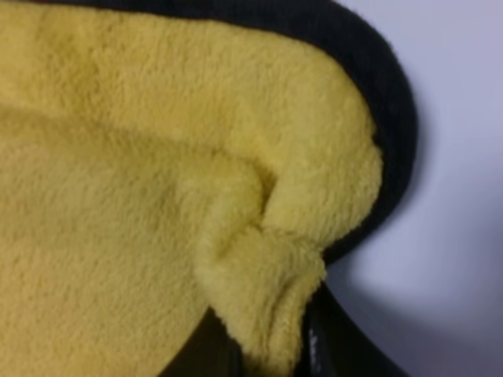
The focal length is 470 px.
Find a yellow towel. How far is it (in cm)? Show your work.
Position in the image: (187, 160)
Edge pixels: (191, 20), (191, 331)
Size in the image = 331 - 20 = 311 px
Actual size: about 6.9 cm
Depth = focal length * actual size / size in the image = 470 * 6.9 / 311 = 10.4 cm
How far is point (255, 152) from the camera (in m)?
0.11
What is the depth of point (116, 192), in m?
0.11
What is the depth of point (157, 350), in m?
0.09
